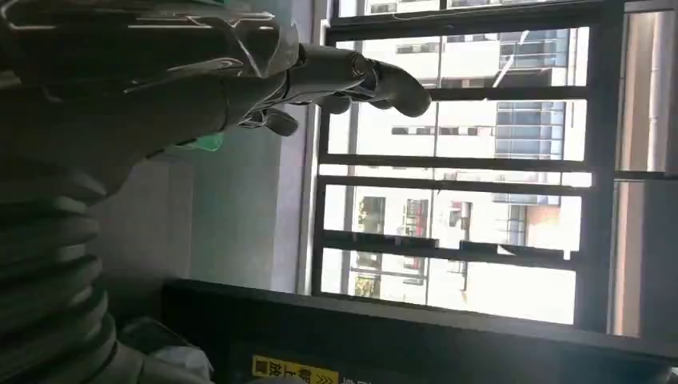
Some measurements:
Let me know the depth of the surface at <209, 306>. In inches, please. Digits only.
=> 14.7
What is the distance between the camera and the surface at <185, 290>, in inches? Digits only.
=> 15.2
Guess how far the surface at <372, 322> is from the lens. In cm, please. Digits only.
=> 32.7
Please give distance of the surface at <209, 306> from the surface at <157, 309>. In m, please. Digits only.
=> 0.070
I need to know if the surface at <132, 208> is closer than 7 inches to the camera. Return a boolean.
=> False
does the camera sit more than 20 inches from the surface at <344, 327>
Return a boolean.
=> False
